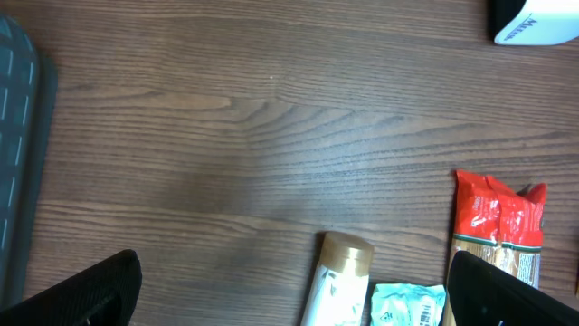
### What forward distance along the gripper's pointing direction separates the fingertips from the mint-green packet at (407, 303)? [cm] A rough figure will do. Return JSON.
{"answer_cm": 12}

### how much further forward from the fingertips to the black-and-white barcode at (425, 309)
[cm] A rough figure will do. Return JSON.
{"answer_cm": 12}

### Could you tell me how far to the left or right the black-and-white barcode at (425, 309) is from the fingers? [cm] A rough figure will do. Return JSON. Use signs: + is left.
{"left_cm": -13}

### Give the vertical distance between the gripper's pointing direction and the black-and-white barcode at (425, 309) in the hand-mounted camera view. [cm] A rough figure will do. Return JSON. Count up as positive.
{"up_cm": -18}

### how far left right up down to get on the mint-green packet at (407, 303)
[cm] A rough figure will do. Return JSON. Count left and up as positive.
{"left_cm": -11, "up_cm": -17}

